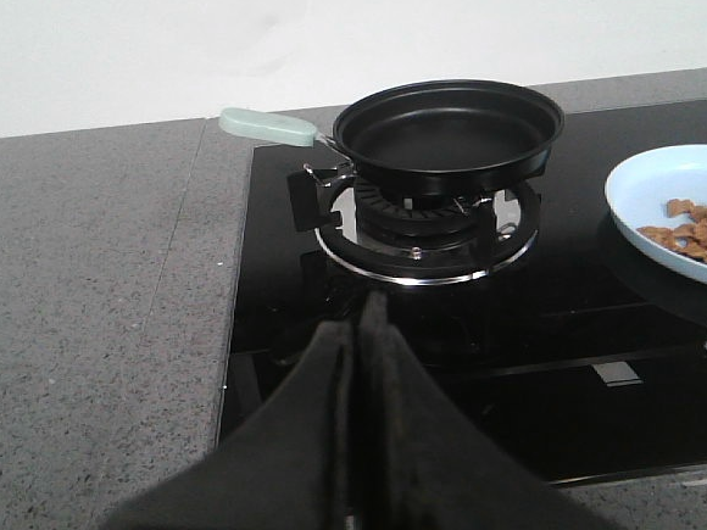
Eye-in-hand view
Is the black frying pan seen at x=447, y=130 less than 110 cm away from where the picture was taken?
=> yes
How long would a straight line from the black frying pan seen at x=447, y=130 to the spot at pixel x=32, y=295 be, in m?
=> 0.342
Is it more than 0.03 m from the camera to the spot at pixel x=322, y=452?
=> yes
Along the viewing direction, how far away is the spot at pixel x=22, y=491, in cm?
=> 32.0
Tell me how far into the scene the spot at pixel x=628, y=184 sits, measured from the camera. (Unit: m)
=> 0.474
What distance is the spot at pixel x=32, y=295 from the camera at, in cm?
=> 45.2
